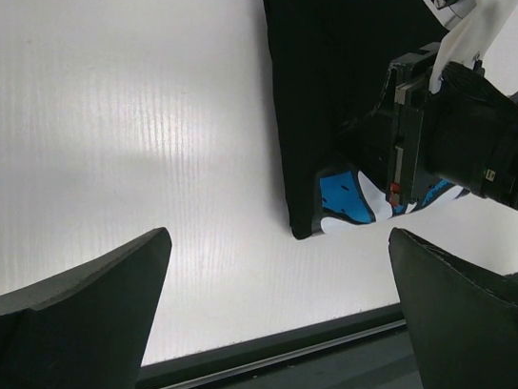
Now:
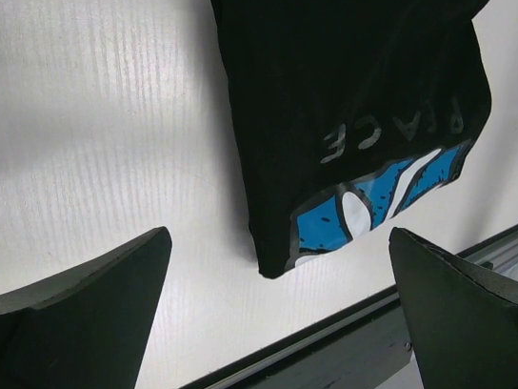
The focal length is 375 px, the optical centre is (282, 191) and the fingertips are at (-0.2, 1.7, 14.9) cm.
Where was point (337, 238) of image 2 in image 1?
[358, 209]
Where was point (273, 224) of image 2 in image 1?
[298, 177]
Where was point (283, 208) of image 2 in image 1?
[307, 167]
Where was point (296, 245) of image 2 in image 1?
[319, 203]
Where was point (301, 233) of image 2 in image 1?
[323, 194]
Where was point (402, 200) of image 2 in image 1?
[420, 200]
